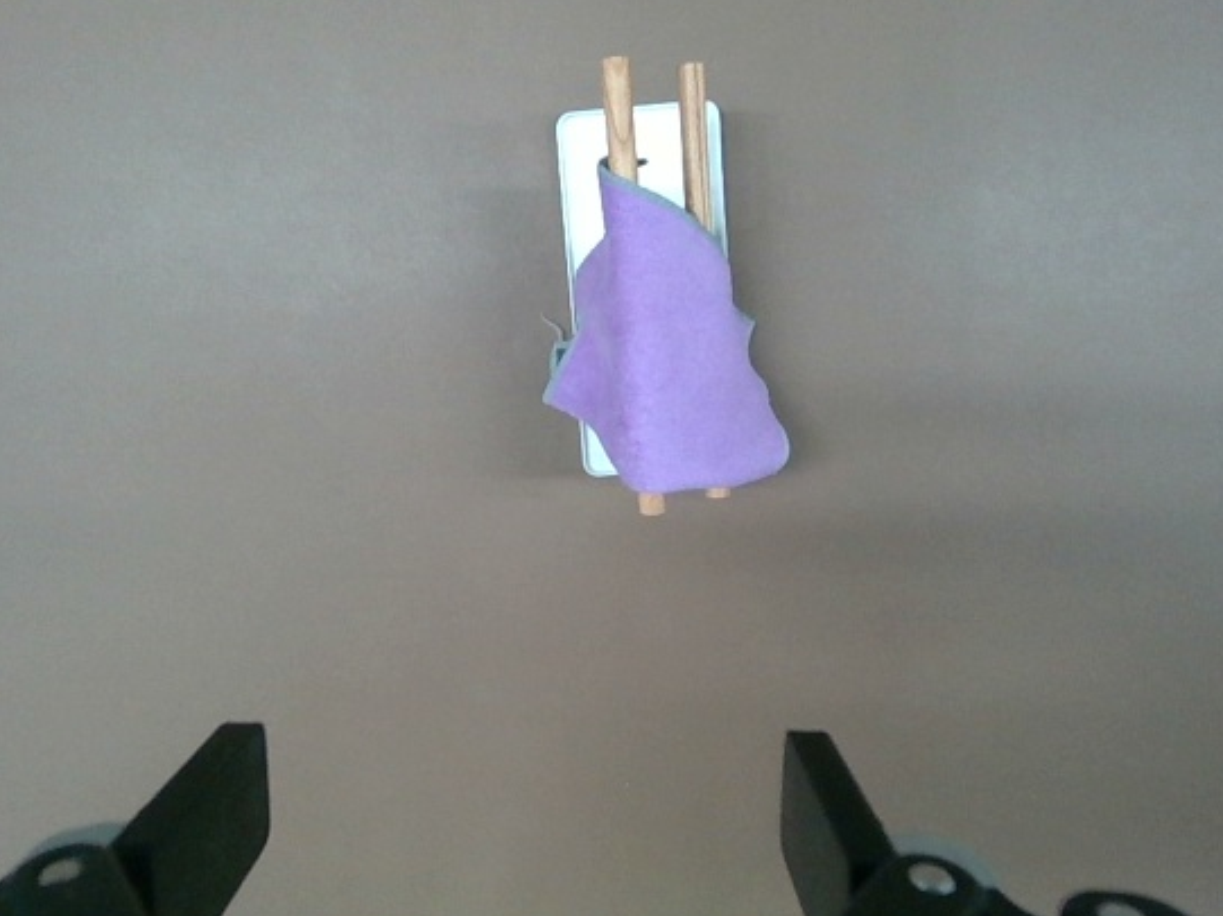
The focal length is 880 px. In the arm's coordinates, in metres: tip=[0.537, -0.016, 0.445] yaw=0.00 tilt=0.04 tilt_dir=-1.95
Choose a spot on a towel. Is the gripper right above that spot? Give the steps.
Towel: pixel (665, 349)
Where the gripper would land: (579, 456)
Gap right in the picture ≈ 0.050 m
Gap up in the picture ≈ 0.075 m
Picture right, in the arm's axes = (cos(yaw), sin(yaw)) = (cos(0.00), sin(0.00)) = (1.000, 0.000)
Picture up, in the arm's axes = (-sin(yaw), cos(yaw)) = (0.000, 1.000)
Move = gap right · picture right + gap up · picture up = 0.050 · (1.000, 0.000) + 0.075 · (0.000, 1.000) = (0.050, 0.075) m
Target = tip + move = (0.537, -0.016) + (0.050, 0.075) = (0.587, 0.059) m
Distance to move = √(0.050² + 0.075²) = 0.090 m
Lined up (within 0.02 m)? 0.090 ≥ 0.02, so no
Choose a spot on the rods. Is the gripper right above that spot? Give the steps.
Rods: pixel (620, 105)
Where the gripper would land: (579, 456)
Gap right in the picture ≈ 0.027 m
Gap up in the picture ≈ 0.199 m
Picture right, in the arm's axes = (cos(yaw), sin(yaw)) = (cos(0.00), sin(0.00)) = (1.000, 0.000)
Picture up, in the arm's axes = (-sin(yaw), cos(yaw)) = (0.000, 1.000)
Move = gap right · picture right + gap up · picture up = 0.027 · (1.000, 0.000) + 0.199 · (0.000, 1.000) = (0.027, 0.199) m
Target = tip + move = (0.537, -0.016) + (0.027, 0.199) = (0.564, 0.183) m
Distance to move = √(0.027² + 0.199²) = 0.201 m
Lined up (within 0.02 m)? 0.201 ≥ 0.02, so no
